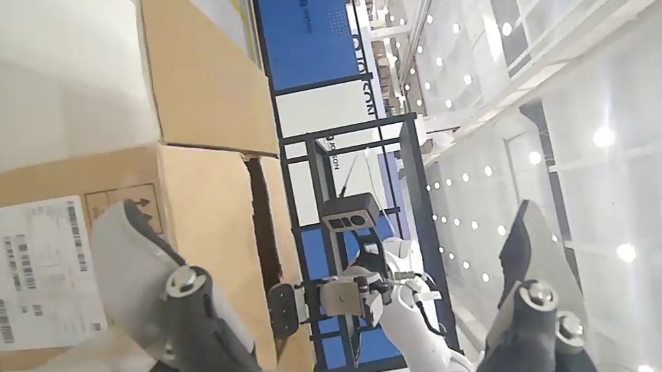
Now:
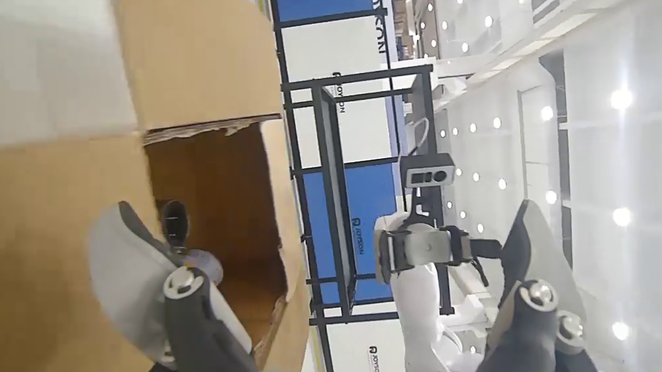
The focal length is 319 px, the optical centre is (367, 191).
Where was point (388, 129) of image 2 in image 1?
[383, 184]
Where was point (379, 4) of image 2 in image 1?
[365, 71]
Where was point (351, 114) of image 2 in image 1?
[346, 172]
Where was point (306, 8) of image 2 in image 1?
[298, 77]
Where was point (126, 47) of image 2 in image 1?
[153, 77]
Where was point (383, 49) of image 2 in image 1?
[372, 110]
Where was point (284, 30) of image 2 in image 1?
[278, 98]
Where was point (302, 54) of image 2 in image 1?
[295, 118]
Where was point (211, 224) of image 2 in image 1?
hidden
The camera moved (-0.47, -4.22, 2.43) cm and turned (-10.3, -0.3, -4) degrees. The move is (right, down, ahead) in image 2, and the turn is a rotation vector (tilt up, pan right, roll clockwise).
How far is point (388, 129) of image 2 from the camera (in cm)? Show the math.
Same point in image 1: (383, 184)
Lens distortion: small
Corrected for the turn = (383, 184) rotated by (10.3, 0.3, 4) degrees = (388, 127)
Shift in y = 127 − 129 = -2 px, too small to triangulate
Depth ≈ 324.1 cm
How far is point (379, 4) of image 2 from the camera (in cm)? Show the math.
Same point in image 1: (365, 71)
Lens distortion: small
Corrected for the turn = (365, 71) rotated by (10.3, 0.3, 4) degrees = (378, 0)
Shift in y = 0 − 4 = -4 px, too small to triangulate
Depth ≈ 293.3 cm
